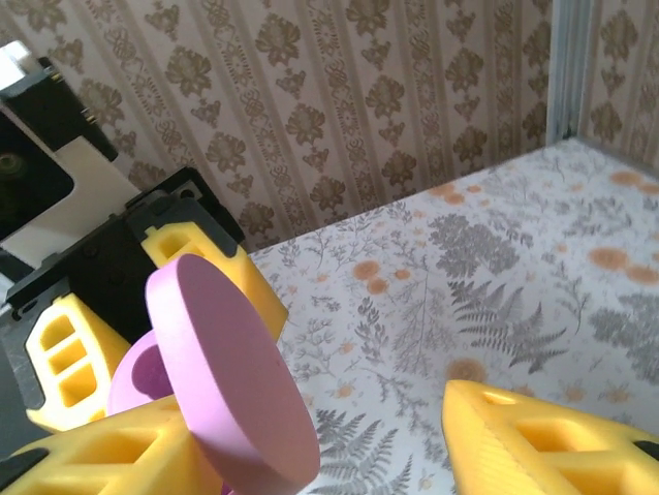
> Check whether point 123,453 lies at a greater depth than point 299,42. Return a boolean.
False
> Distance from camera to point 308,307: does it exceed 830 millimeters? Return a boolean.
False
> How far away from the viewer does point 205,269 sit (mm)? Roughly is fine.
About 96 millimeters
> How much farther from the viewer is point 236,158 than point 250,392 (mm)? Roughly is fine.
About 607 millimeters
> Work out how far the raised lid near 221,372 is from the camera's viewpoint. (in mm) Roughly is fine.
About 74 millimeters
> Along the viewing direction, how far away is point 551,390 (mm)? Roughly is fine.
About 383 millimeters
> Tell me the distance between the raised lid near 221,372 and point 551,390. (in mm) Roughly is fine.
About 403 millimeters
